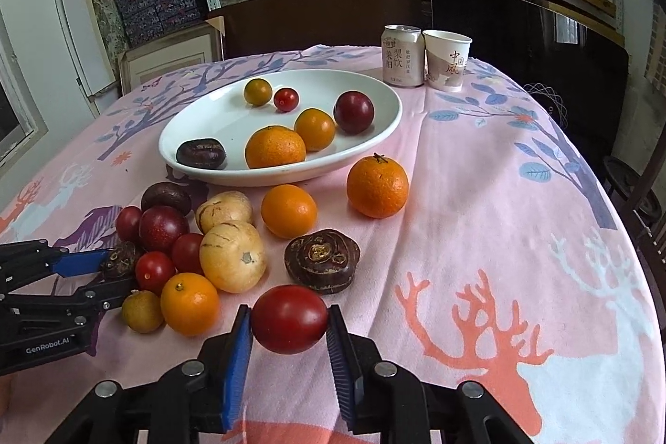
Query: In pixel coordinates, is x of the plum minus x of the flat dark chestnut negative or positive?
Result: Positive
Query: At a constant speed, which of the paper cup or the red tomato seen at [290, 319] would the camera reach later if heading straight for it?
Result: The paper cup
Query: Which word wrongly describes where the red tomato seen at [290, 319] is relative to the paper cup, left or right?
Result: Right
Query: To push the paper cup toward the flat dark chestnut, should I put my hand on the left or right side of the paper cup, as seen from the camera?
Result: Right
Query: Turn the image upside down: which of the plum or the red tomato seen at [290, 319] would now appear lower?
Result: The plum
